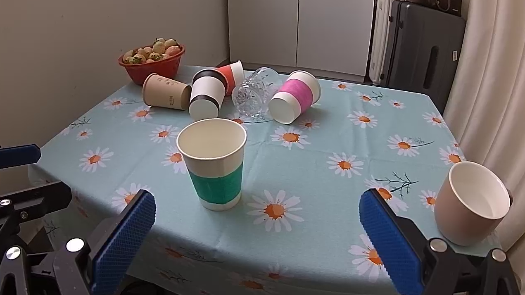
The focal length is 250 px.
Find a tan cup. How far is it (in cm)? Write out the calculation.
Pixel: (160, 91)
Edges: (164, 107), (168, 78)
Size in pixels = sqrt((168 - 164)^2 + (107 - 78)^2) = 29 px
Actual size: about 5.7 cm
Depth = focal length * actual size / size in pixels = 250 * 5.7 / 29 = 49.1 cm
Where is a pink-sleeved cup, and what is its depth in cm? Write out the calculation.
Pixel: (300, 91)
Edges: (282, 85), (305, 109)
Size in pixels = sqrt((305 - 282)^2 + (109 - 85)^2) = 33 px
Actual size: about 6.0 cm
Depth = focal length * actual size / size in pixels = 250 * 6.0 / 33 = 45.5 cm
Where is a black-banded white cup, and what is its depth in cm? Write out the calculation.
Pixel: (209, 82)
Edges: (192, 92), (223, 97)
Size in pixels = sqrt((223 - 192)^2 + (97 - 92)^2) = 31 px
Actual size: about 5.9 cm
Depth = focal length * actual size / size in pixels = 250 * 5.9 / 31 = 47.6 cm
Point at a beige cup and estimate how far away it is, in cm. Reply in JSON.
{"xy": [464, 209], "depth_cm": 18.7}
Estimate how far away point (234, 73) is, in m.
0.517
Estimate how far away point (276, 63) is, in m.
1.820
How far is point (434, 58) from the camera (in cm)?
98.9
